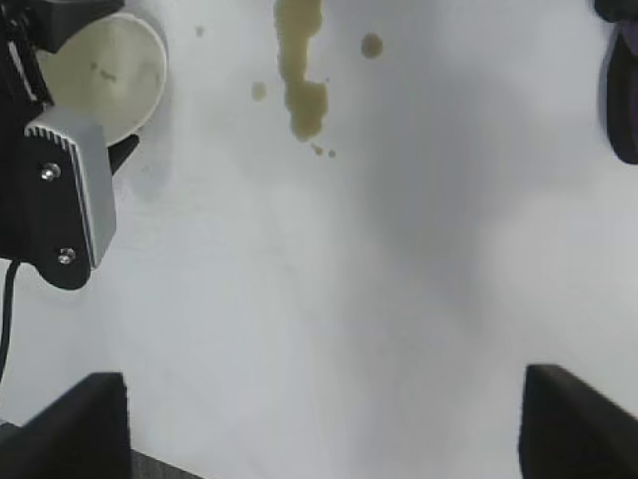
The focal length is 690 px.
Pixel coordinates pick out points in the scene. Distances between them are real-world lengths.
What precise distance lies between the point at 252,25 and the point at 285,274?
0.453 ft

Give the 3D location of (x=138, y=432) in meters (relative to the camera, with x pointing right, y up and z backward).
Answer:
(-0.128, -0.136, -0.491)

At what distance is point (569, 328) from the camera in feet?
1.016

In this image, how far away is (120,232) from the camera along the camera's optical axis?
465mm

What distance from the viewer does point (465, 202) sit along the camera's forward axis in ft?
1.071

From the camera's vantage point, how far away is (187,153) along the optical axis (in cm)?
42.0

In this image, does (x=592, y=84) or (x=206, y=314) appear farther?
(x=206, y=314)

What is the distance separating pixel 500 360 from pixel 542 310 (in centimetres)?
3.3

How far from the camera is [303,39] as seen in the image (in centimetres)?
35.9

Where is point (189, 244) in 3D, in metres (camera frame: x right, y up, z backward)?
(-0.081, -0.003, -0.432)

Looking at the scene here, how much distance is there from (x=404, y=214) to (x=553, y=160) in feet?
0.252

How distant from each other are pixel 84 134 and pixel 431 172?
0.158m

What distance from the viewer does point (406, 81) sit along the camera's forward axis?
1.087 ft

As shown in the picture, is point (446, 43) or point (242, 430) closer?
point (446, 43)

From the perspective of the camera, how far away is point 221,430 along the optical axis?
1.457 feet

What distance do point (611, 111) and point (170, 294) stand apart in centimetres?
28.8

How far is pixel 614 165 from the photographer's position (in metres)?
0.287

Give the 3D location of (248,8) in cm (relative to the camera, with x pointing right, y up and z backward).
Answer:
(-3.8, 12.4, -37.5)

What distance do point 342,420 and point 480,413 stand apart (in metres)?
0.082

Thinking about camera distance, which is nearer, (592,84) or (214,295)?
(592,84)

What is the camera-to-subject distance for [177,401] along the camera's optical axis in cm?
46.2
